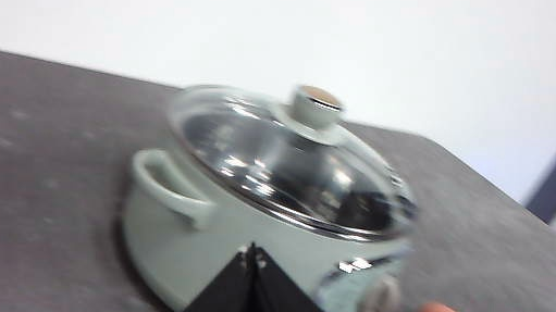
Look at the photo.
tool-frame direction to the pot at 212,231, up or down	down
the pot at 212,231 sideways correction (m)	left: 0.03
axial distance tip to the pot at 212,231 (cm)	19
